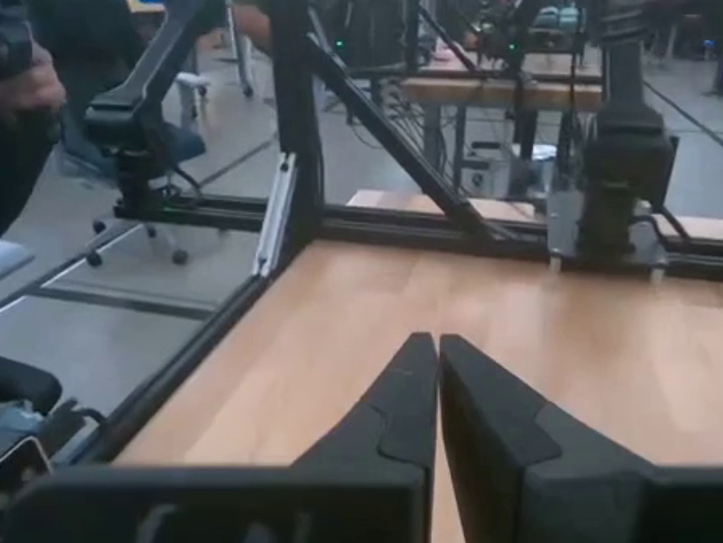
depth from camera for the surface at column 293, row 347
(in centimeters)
46.5cm
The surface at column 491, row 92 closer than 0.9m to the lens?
nope
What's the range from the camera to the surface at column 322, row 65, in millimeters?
569mm
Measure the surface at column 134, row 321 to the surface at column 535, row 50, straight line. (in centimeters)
171.6cm
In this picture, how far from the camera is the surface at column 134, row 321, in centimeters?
193.1cm
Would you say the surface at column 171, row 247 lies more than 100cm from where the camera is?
yep
